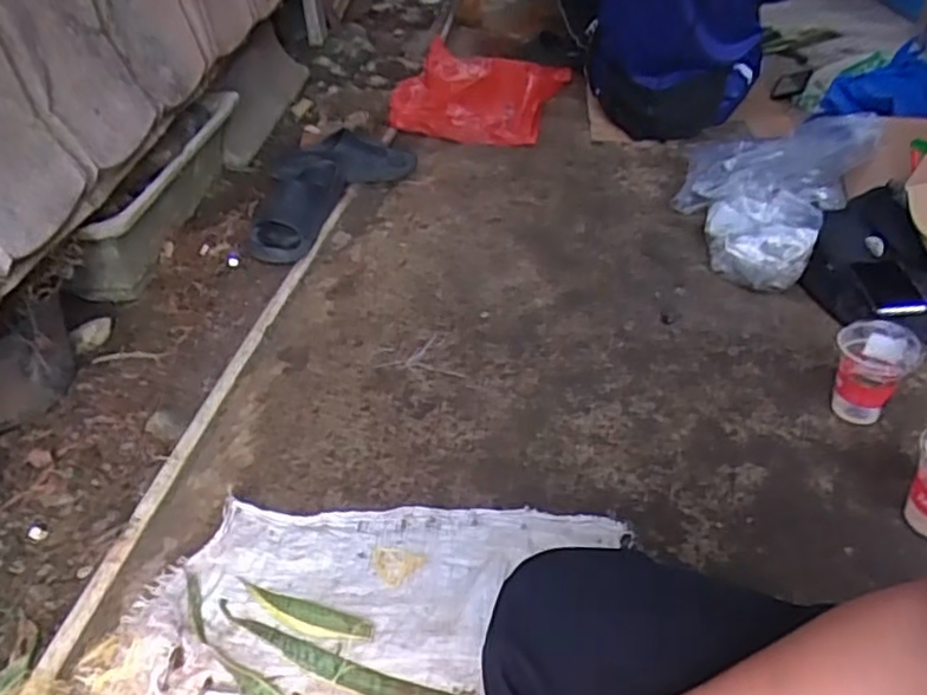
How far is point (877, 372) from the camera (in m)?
0.886
